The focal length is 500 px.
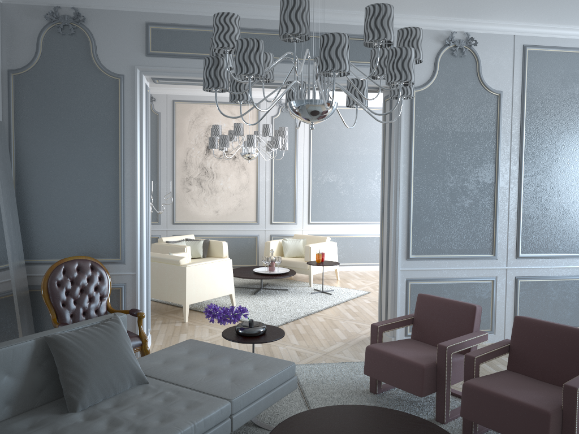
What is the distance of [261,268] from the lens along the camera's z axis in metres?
6.57

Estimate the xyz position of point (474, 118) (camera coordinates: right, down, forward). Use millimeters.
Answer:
(1565, -762, 4251)

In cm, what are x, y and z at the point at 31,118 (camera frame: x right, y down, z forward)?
(-191, -67, 372)

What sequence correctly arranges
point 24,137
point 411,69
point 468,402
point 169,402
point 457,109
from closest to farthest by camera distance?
point 411,69, point 169,402, point 468,402, point 24,137, point 457,109

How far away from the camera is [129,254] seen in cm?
387

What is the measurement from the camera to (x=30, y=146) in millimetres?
3725

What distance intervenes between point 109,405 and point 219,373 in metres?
0.58

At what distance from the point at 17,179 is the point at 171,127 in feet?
12.5

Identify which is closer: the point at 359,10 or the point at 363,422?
the point at 363,422

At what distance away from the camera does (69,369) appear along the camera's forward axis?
2.21 m

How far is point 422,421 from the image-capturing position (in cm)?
241

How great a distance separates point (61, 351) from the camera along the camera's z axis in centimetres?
222

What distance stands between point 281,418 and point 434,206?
2.21 metres

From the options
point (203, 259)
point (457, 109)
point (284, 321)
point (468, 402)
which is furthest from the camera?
point (203, 259)

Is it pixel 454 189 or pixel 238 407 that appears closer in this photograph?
pixel 238 407

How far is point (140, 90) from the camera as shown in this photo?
12.6 ft

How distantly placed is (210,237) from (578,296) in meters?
4.89

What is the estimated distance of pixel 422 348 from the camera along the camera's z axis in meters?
3.16

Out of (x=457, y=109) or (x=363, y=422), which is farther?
(x=457, y=109)

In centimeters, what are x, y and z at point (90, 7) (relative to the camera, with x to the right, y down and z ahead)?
(-148, -150, 374)

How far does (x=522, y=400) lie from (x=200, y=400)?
151 centimetres

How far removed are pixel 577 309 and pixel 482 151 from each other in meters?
1.69

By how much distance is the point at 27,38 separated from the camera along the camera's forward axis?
369cm
